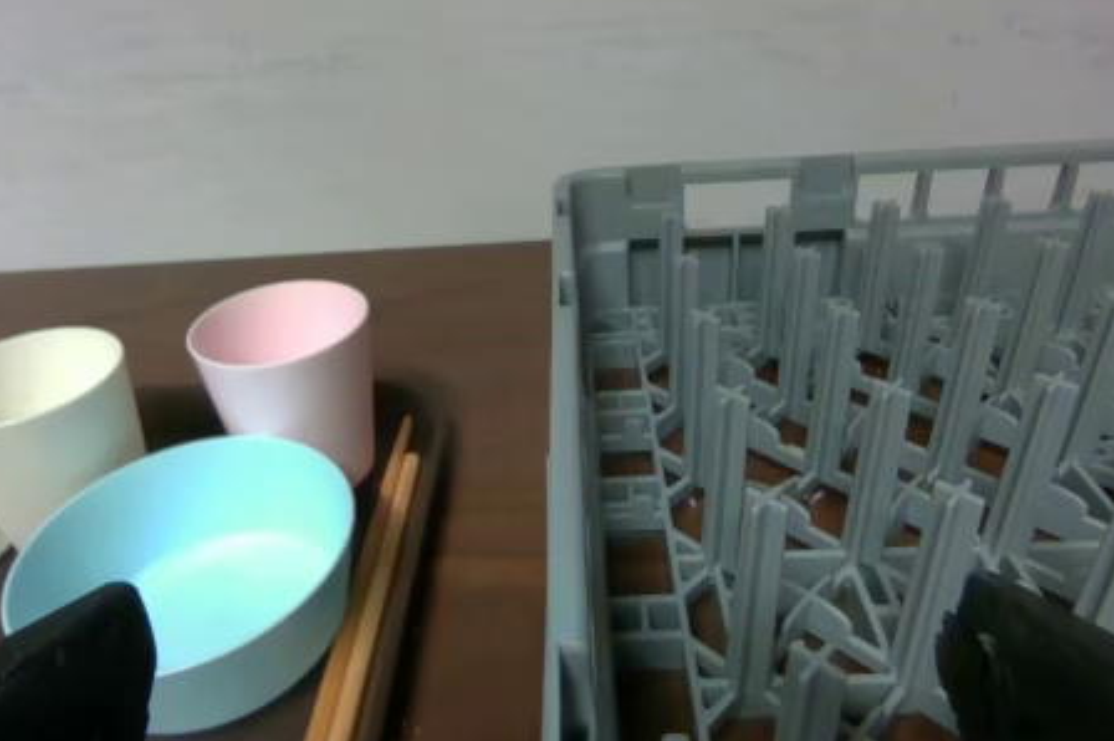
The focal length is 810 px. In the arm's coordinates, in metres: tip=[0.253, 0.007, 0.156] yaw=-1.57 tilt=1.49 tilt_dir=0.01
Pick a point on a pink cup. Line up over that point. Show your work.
Pink cup: pixel (284, 366)
Going straight down, the gripper lands: below the picture
Error right in the picture ≈ -0.107 m
Error up in the picture ≈ 0.209 m
Picture right, in the arm's axes = (cos(yaw), sin(yaw)) = (cos(-1.57), sin(-1.57)) = (0.001, -1.000)
Picture up, in the arm's axes = (-sin(yaw), cos(yaw)) = (1.000, 0.001)
Move = error right · picture right + error up · picture up = -0.107 · (0.001, -1.000) + 0.209 · (1.000, 0.001) = (0.209, 0.107) m
Target = tip + move = (0.253, 0.007) + (0.209, 0.107) = (0.462, 0.114) m
Length of the move = √(0.209² + 0.107²) = 0.235 m
Lined up before the move (within 0.02 m)? 0.235 ≥ 0.02, so no
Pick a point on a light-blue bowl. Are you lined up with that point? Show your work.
Light-blue bowl: pixel (212, 523)
Going straight down, the gripper lands: below the picture
Error right in the picture ≈ -0.148 m
Error up in the picture ≈ 0.191 m
Picture right, in the arm's axes = (cos(yaw), sin(yaw)) = (cos(-1.57), sin(-1.57)) = (0.001, -1.000)
Picture up, in the arm's axes = (-sin(yaw), cos(yaw)) = (1.000, 0.001)
Move = error right · picture right + error up · picture up = -0.148 · (0.001, -1.000) + 0.191 · (1.000, 0.001) = (0.191, 0.148) m
Target = tip + move = (0.253, 0.007) + (0.191, 0.148) = (0.444, 0.155) m
Length of the move = √(0.191² + 0.148²) = 0.242 m
Lined up (within 0.02 m)? 0.242 ≥ 0.02, so no
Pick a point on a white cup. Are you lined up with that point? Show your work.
White cup: pixel (13, 396)
Going straight down, the gripper lands: below the picture
Error right in the picture ≈ -0.234 m
Error up in the picture ≈ 0.223 m
Picture right, in the arm's axes = (cos(yaw), sin(yaw)) = (cos(-1.57), sin(-1.57)) = (0.001, -1.000)
Picture up, in the arm's axes = (-sin(yaw), cos(yaw)) = (1.000, 0.001)
Move = error right · picture right + error up · picture up = -0.234 · (0.001, -1.000) + 0.223 · (1.000, 0.001) = (0.223, 0.234) m
Target = tip + move = (0.253, 0.007) + (0.223, 0.234) = (0.476, 0.241) m
Length of the move = √(0.223² + 0.234²) = 0.323 m
Lined up (within 0.02 m)? 0.323 ≥ 0.02, so no
